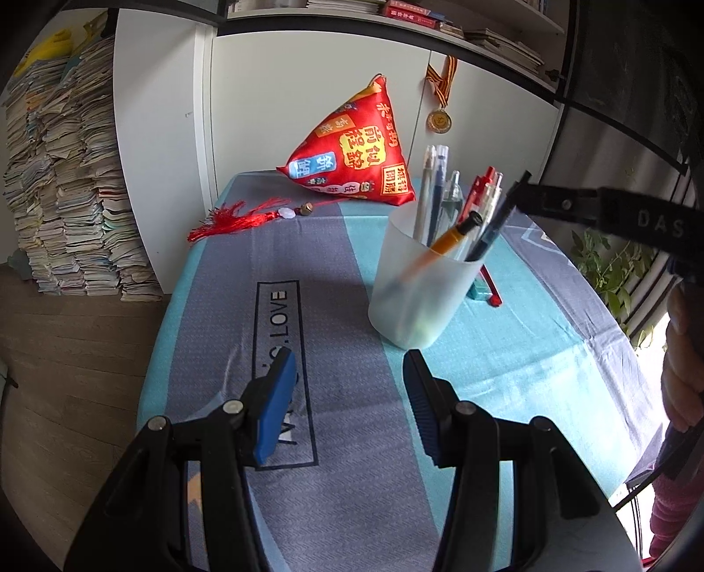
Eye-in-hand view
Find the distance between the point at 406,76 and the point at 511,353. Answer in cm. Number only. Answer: 64.0
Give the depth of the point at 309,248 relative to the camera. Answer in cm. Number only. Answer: 28.7
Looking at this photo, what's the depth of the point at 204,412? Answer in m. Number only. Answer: 0.144
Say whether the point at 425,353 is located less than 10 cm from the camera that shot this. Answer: no
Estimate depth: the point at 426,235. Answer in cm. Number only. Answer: 19.9
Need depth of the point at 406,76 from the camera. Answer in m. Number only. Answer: 0.500
